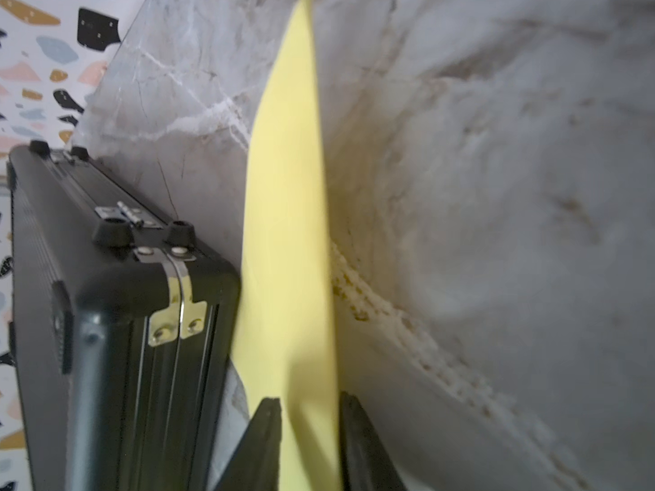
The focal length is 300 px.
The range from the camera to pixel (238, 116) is fourteen centimetres.
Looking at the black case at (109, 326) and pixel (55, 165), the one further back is pixel (55, 165).
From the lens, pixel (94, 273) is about ten centimetres away.
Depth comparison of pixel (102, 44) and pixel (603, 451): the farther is pixel (102, 44).
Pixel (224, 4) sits fourteen centimetres from the camera.
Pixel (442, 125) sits eight centimetres from the camera.
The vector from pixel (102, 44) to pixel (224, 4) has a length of twenty-five centimetres.
